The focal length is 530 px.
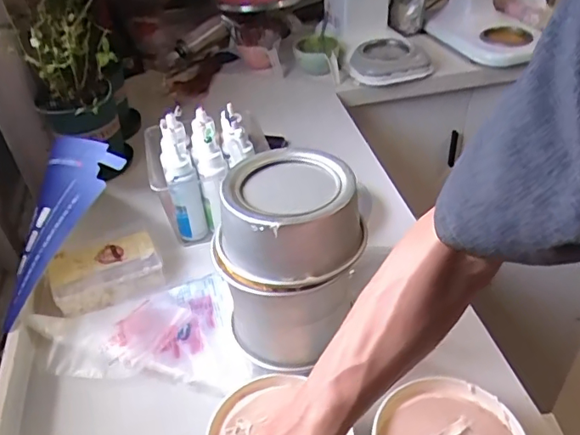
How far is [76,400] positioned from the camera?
0.703 metres

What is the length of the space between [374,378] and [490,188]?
0.586 ft

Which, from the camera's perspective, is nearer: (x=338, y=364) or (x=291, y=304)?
(x=338, y=364)

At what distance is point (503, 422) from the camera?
589 millimetres

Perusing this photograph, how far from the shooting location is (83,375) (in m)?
0.715

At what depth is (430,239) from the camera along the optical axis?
0.420 m

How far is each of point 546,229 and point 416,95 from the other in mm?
1175

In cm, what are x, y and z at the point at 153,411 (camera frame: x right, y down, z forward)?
(-18.0, 25.6, 70.5)

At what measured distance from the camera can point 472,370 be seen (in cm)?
69.8

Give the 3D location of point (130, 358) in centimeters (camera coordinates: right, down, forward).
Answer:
(-21.5, 19.0, 72.1)

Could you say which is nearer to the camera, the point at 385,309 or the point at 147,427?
the point at 385,309

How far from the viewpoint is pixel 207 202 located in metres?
0.914

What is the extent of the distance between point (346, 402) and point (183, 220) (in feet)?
1.844

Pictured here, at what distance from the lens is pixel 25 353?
28.79 inches

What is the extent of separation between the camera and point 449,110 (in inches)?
58.53

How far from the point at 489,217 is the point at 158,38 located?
1426mm

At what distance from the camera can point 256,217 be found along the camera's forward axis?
1.666ft

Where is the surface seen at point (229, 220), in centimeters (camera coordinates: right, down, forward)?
(-6.1, 0.3, 53.9)

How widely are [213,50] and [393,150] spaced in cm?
59.1

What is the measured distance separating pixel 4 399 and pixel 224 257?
1.212ft

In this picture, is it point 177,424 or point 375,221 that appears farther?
point 375,221

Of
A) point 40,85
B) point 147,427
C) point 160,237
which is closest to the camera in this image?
point 147,427

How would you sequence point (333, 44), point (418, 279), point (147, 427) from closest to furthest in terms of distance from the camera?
1. point (418, 279)
2. point (147, 427)
3. point (333, 44)
